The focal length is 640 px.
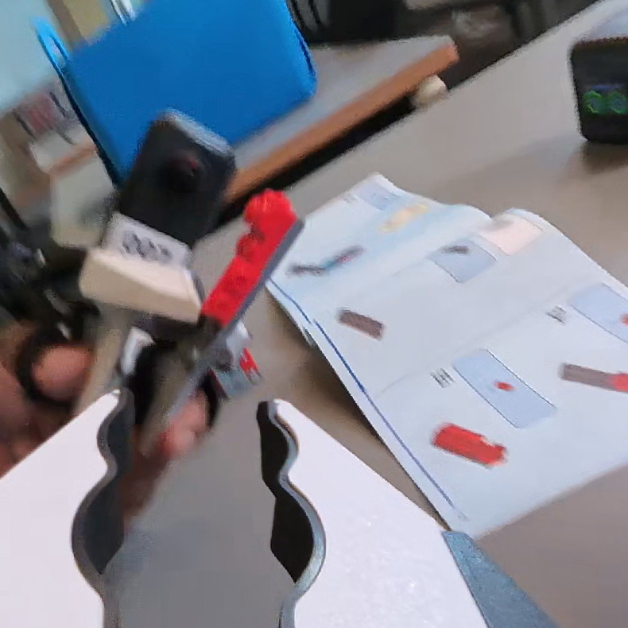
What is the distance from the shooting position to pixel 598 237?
1.238ft

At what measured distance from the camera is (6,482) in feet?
0.30

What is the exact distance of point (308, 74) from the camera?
4.197 feet

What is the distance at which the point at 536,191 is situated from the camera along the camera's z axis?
451 millimetres

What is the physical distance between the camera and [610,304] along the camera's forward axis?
1.039 feet

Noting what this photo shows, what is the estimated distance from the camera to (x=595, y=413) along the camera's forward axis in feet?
0.87

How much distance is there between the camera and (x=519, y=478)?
0.819ft
